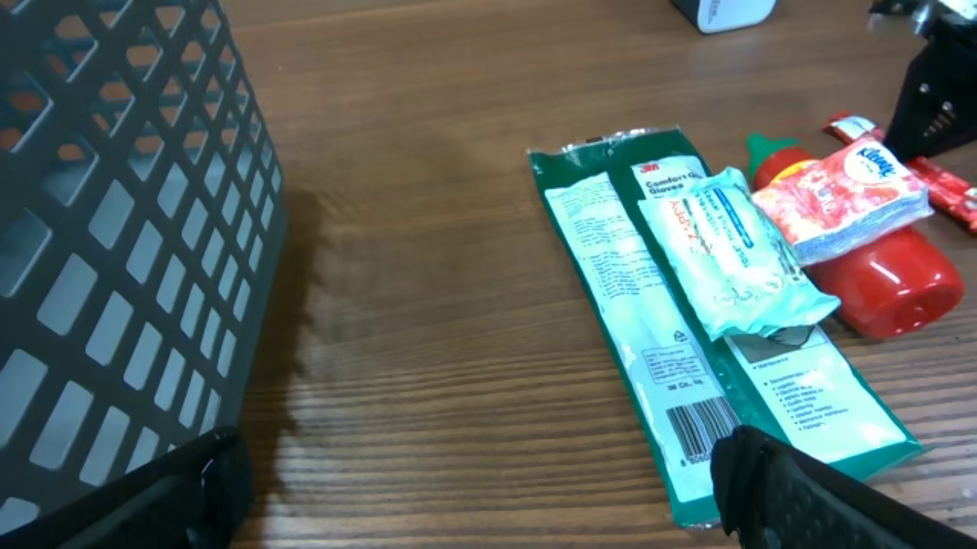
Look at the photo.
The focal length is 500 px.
Side offset from my fingertips to the long green packet at (x=779, y=383)?
(A) left: 166 mm
(B) right: 166 mm
B
What's the horizontal offset of the red bottle at (x=893, y=279) from the tool tip in this view?
(A) right: 225 mm
(B) left: 225 mm
A
From the tips of the fingers, how far forward along the approach axis is the red bottle at (x=893, y=279)?
(A) 174 mm
(B) 268 mm
A
would 80 mm of forward travel leave the gripper short of the long green packet at (x=779, y=383)
(A) No
(B) Yes
B
